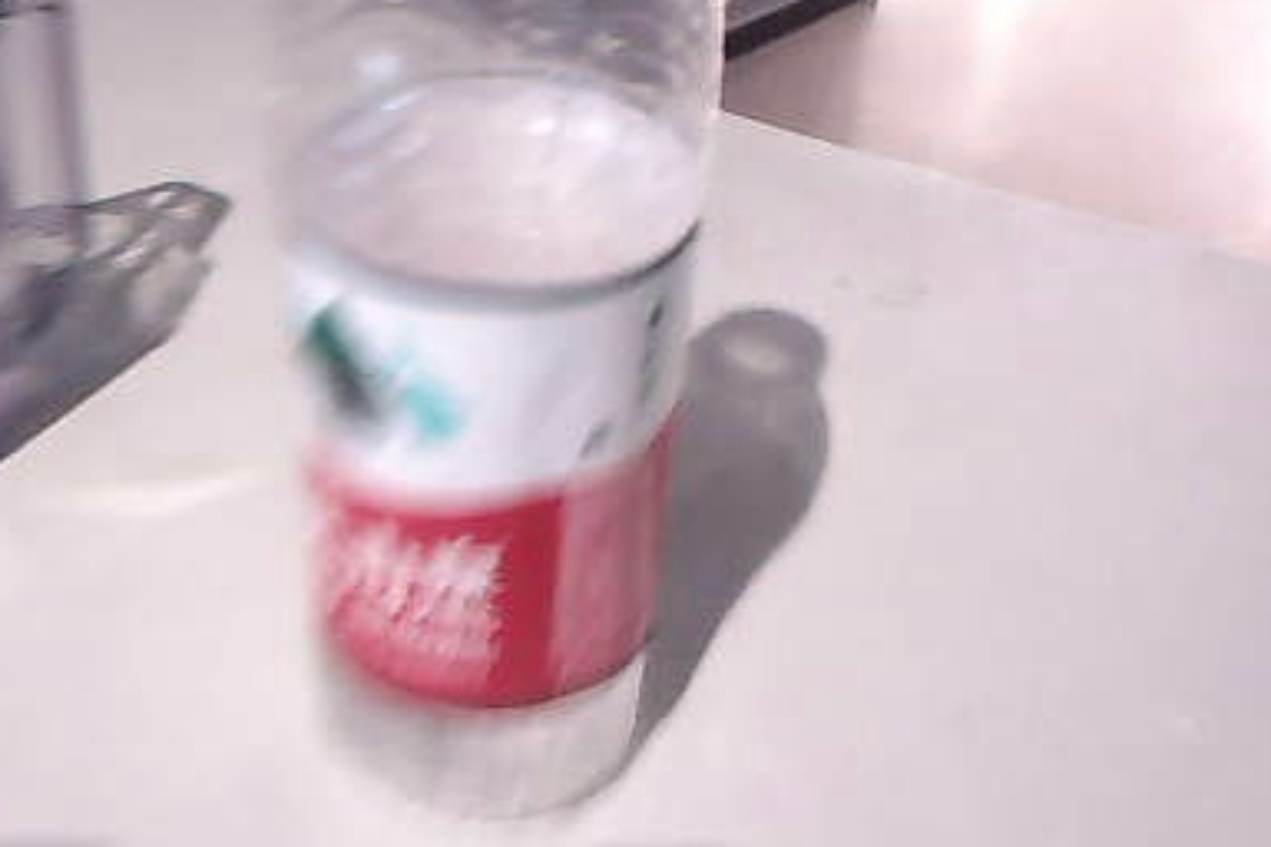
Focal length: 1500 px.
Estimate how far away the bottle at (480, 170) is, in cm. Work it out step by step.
True span ≈ 5.9 cm
Opposite edges: (279, 170), (703, 170)
Span in pixels = 703 − 279 = 424 px
Distance = focal length × true span / span in pixels = 1500 × 5.9 / 424 = 20.9 cm
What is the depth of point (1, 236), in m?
0.340
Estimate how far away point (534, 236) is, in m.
0.202
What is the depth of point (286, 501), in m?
0.361
